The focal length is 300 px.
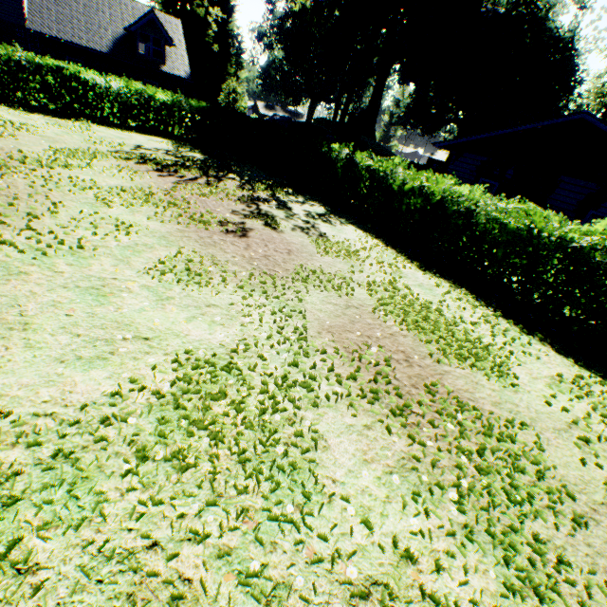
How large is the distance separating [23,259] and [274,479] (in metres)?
5.01

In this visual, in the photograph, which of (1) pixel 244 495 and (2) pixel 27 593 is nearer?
(2) pixel 27 593

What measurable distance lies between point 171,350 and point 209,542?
2236 mm

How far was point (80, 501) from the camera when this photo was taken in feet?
7.63

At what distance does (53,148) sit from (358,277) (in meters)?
11.7

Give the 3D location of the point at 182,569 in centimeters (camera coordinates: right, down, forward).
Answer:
(-85, 187, 213)

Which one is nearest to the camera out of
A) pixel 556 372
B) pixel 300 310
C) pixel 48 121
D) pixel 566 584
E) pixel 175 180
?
pixel 566 584

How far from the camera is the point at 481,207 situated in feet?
28.9

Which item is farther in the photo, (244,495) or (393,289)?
(393,289)

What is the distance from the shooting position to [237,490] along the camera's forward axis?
8.42 feet

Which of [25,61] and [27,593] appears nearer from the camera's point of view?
[27,593]

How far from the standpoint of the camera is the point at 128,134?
16.2 meters

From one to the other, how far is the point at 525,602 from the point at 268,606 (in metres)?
2.00

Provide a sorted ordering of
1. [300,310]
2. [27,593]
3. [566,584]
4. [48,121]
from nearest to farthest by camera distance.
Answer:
[27,593] → [566,584] → [300,310] → [48,121]

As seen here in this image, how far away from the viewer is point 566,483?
3.46 meters

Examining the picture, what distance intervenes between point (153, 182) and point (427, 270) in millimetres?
9017

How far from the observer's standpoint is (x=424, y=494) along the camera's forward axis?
2904mm

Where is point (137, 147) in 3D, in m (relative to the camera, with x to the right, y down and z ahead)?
(-7.66, -7.22, 14.05)

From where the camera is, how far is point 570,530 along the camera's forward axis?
2969 mm

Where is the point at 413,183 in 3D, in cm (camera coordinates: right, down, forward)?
(385, -418, 1056)

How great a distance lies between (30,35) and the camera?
20.6 meters

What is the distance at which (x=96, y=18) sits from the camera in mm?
23047

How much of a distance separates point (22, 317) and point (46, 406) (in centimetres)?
158
